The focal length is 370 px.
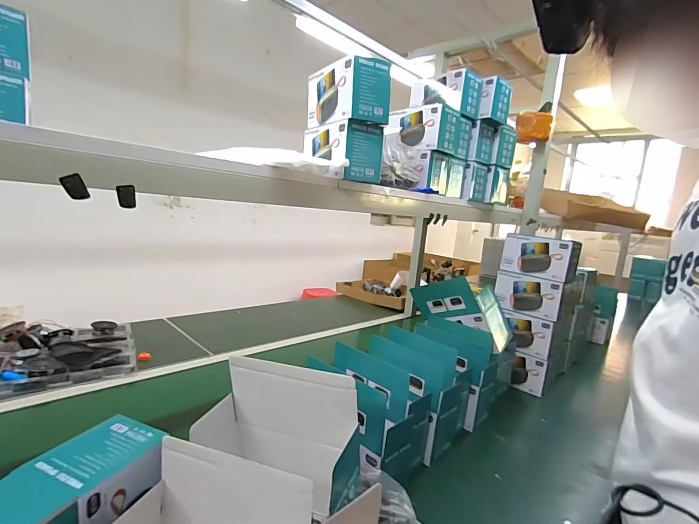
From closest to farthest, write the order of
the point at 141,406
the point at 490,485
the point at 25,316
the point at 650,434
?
1. the point at 650,434
2. the point at 490,485
3. the point at 141,406
4. the point at 25,316

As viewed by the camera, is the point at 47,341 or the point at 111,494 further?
the point at 47,341

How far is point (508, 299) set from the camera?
105.3cm

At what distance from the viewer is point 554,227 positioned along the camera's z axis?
5.347 ft

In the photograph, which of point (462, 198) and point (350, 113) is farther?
point (462, 198)

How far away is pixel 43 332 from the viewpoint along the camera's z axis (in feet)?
3.420

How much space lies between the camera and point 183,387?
3.365 ft

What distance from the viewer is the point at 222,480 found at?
382 millimetres

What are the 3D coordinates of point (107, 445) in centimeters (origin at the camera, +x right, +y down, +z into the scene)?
(-26.6, 20.1, 40.4)

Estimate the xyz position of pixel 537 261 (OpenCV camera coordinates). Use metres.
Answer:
(0.514, -0.001, 1.008)

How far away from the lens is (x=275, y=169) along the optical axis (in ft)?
1.901

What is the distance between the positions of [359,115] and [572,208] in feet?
4.602

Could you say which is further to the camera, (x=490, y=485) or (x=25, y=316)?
(x=25, y=316)

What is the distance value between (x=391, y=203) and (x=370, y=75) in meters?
0.260

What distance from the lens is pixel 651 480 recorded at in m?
0.450

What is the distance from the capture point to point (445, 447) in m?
0.715

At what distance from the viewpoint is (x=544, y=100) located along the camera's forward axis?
126.0 centimetres

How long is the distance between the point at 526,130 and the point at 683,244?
0.779 meters

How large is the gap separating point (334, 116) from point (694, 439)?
688 millimetres

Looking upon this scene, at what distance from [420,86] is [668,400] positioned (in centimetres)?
90.0

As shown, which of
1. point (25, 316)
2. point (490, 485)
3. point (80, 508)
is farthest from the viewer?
point (25, 316)

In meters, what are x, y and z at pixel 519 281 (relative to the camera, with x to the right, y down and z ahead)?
(0.481, 0.056, 1.040)

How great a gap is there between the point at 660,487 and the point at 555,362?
818 millimetres
